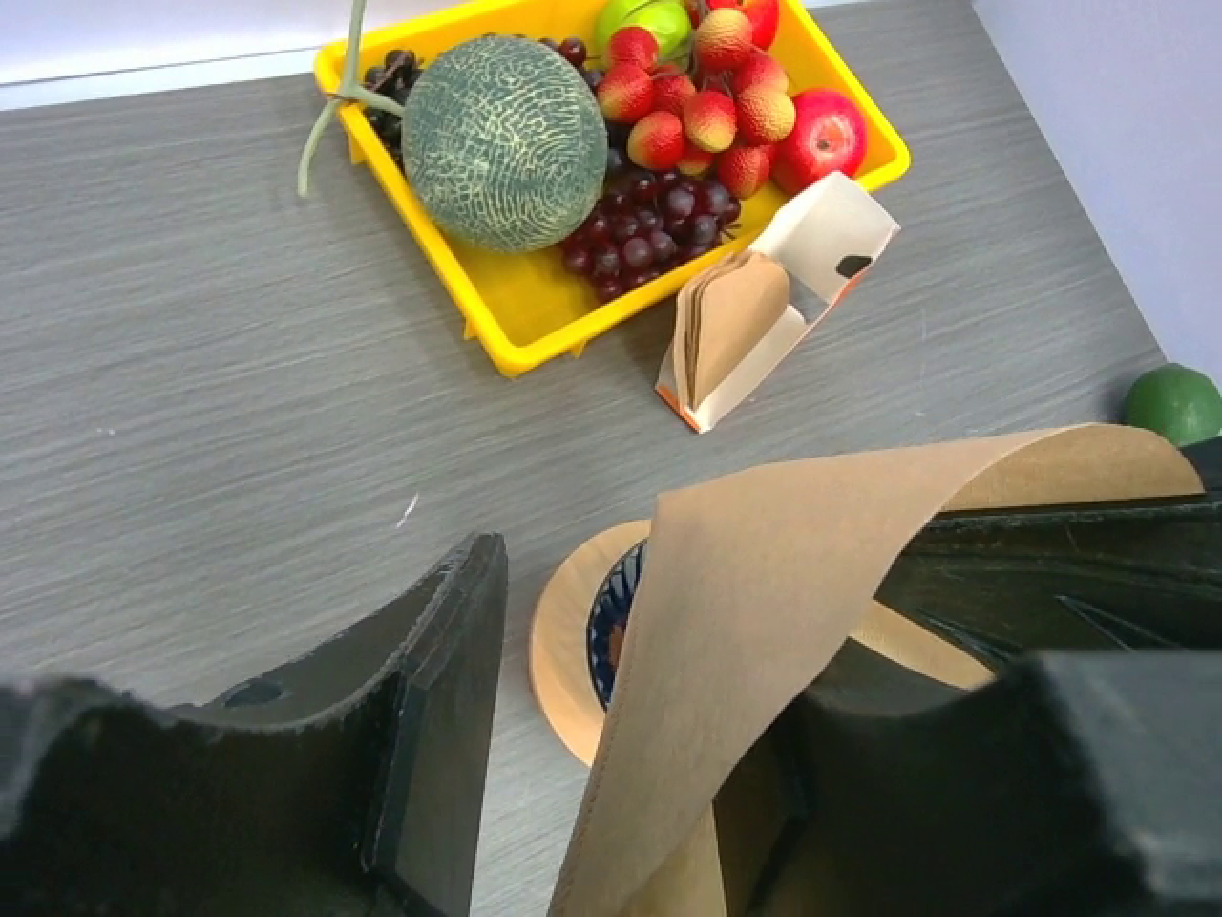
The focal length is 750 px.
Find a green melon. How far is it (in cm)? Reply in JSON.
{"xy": [503, 119], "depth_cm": 39.0}
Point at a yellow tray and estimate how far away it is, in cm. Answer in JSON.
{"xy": [531, 314], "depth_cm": 52.2}
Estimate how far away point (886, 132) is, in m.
0.576
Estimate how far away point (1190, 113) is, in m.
0.634
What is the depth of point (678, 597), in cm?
11.7
